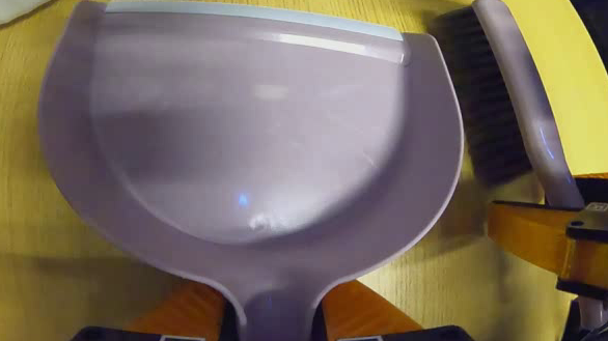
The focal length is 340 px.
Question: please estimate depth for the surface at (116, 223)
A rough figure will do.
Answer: 12 cm

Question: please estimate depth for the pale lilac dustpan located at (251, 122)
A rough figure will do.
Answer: 16 cm

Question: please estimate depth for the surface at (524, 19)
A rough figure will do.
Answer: 29 cm

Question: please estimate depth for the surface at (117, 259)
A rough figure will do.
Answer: 14 cm

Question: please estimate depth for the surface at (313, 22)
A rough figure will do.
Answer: 17 cm

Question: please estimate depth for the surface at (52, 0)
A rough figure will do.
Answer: 15 cm

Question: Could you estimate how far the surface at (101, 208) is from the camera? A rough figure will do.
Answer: 12 cm

